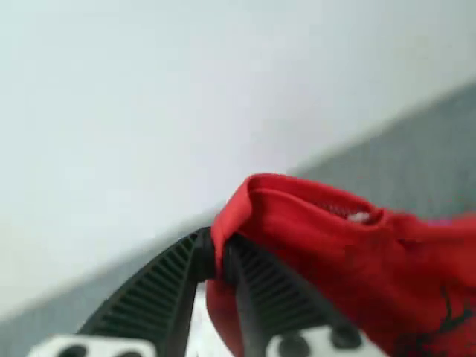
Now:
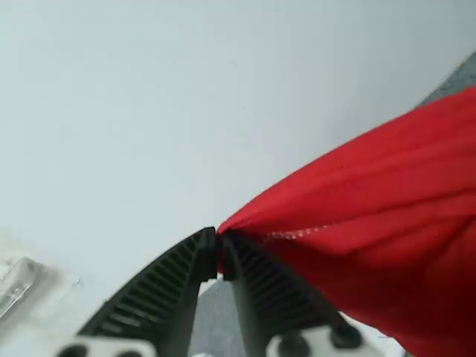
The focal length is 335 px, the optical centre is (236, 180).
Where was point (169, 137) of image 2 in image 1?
[120, 105]
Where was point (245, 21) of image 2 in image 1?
[231, 17]
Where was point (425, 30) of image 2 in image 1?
[379, 80]
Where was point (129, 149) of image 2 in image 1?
[72, 106]
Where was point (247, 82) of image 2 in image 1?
[215, 76]
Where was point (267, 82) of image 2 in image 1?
[234, 82]
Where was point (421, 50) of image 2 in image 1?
[370, 96]
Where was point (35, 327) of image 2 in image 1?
out of view
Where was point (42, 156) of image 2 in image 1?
out of view
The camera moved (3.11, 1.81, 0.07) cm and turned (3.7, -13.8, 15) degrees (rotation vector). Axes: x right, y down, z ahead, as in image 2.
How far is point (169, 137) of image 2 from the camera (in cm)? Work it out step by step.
Same point in image 1: (120, 105)
Lens distortion: small
With the camera's turn undone = (120, 105) rotated by (-3.7, 13.8, -15) degrees = (193, 151)
Disparity in x = 193 - 169 = 24 px
Pixels from centre = 193 - 236 = -43 px
Depth = (focal length * move right - pixels from centre * move ahead) / disparity = (335 * 3.11 - (-43) * 0.07) / 24 = (1041.85 - (-3.01)) / 24 = 1044.86 / 24 = 43.5 cm
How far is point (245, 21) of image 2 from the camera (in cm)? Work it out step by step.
Same point in image 1: (231, 17)
Lens distortion: small
With the camera's turn undone = (231, 17) rotated by (-3.7, 13.8, -15) degrees = (272, 38)
Disparity in x = 272 - 245 = 27 px
Pixels from centre = 272 - 236 = 36 px
Depth = (focal length * move right - pixels from centre * move ahead) / disparity = (335 * 3.11 - 36 * 0.07) / 27 = (1041.85 - 2.52) / 27 = 1039.33 / 27 = 38.5 cm
